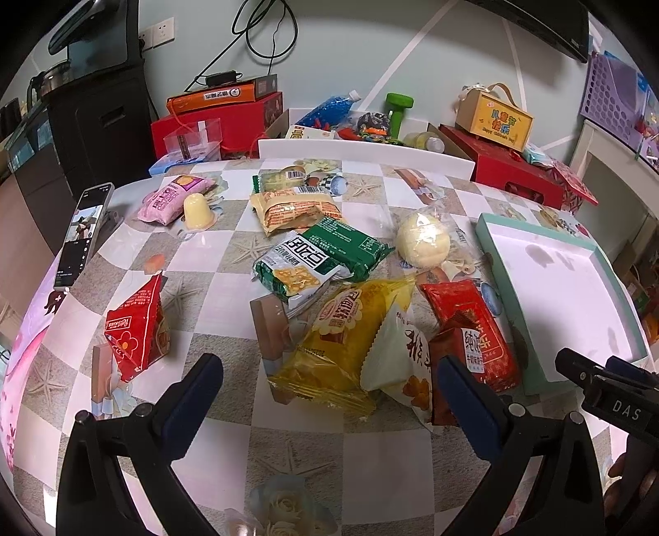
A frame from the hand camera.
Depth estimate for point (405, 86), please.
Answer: 51.1 cm.
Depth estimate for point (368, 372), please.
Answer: 13.0 cm.
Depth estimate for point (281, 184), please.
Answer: 29.6 cm.
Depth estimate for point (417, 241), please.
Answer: 22.8 cm.
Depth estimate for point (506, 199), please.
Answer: 36.0 cm.
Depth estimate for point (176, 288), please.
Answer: 21.2 cm.
